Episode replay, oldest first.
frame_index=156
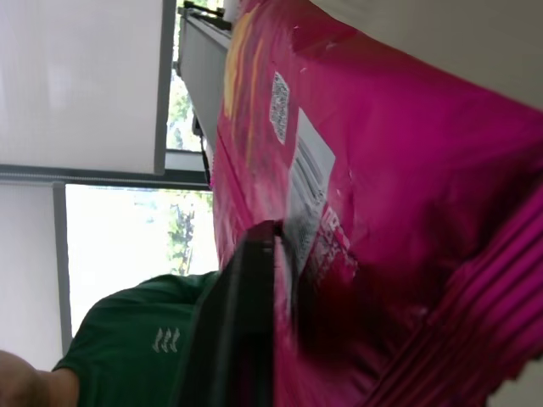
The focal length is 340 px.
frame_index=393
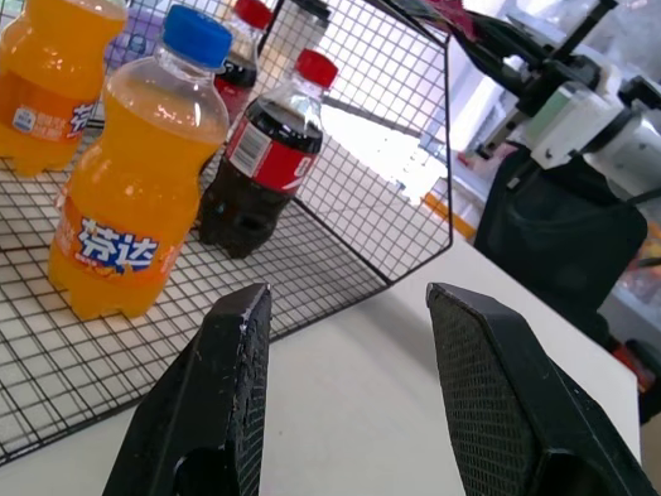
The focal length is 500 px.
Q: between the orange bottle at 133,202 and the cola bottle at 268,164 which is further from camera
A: cola bottle
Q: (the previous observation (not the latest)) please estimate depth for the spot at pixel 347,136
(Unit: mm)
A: 67
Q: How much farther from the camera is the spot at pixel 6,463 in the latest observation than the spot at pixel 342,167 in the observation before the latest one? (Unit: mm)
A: 104
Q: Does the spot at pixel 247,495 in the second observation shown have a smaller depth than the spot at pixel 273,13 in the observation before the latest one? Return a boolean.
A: True
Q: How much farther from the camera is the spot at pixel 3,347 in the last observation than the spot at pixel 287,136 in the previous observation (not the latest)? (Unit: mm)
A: 114
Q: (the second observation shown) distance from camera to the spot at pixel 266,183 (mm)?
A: 338
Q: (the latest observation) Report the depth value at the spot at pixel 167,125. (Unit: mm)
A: 211
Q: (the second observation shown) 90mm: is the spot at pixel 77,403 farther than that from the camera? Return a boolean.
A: True
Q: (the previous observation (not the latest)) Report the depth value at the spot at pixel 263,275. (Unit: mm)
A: 66
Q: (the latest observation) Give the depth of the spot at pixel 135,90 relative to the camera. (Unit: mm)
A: 210
